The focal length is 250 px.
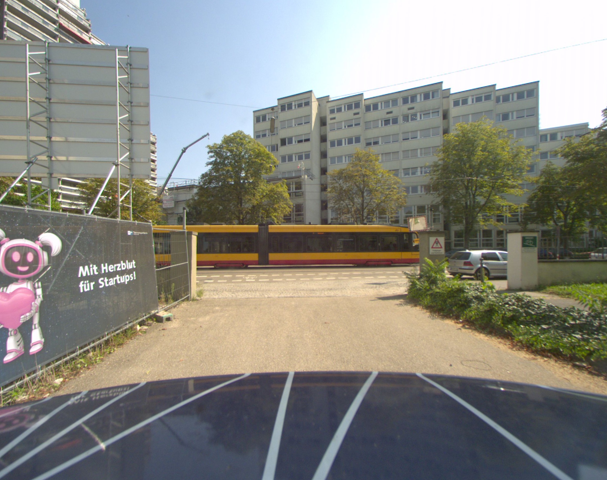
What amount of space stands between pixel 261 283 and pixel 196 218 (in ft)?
66.2

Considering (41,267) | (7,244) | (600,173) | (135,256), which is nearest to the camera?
(7,244)

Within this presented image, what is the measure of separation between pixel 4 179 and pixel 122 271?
17.5 ft

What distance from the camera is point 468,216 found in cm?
3049

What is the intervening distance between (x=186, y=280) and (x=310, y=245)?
1300cm

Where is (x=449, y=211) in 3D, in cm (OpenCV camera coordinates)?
(1913, -375, 3343)

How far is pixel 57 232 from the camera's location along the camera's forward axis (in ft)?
9.58

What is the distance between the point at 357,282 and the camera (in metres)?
12.1

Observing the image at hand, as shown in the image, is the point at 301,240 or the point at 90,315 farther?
the point at 301,240

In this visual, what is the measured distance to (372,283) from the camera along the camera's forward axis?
38.8 feet

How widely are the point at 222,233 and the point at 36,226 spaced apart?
15.7 meters

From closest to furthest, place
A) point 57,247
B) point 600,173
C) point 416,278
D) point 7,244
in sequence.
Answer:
1. point 7,244
2. point 57,247
3. point 416,278
4. point 600,173

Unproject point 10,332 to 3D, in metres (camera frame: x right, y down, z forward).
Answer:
(-2.96, 0.93, 2.33)

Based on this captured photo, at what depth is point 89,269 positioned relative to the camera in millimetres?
3377

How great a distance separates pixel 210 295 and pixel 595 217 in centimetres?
4516

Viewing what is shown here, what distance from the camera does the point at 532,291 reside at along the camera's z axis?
7938mm

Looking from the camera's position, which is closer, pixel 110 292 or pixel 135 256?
pixel 110 292

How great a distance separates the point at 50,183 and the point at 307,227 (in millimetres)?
14664

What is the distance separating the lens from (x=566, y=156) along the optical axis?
1451 cm

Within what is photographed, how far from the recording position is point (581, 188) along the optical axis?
1406cm

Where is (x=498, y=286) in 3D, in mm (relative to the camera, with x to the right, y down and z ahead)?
(7320, 1770, 9583)

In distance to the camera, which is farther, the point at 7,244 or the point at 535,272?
the point at 535,272

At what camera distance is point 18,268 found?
8.10 ft
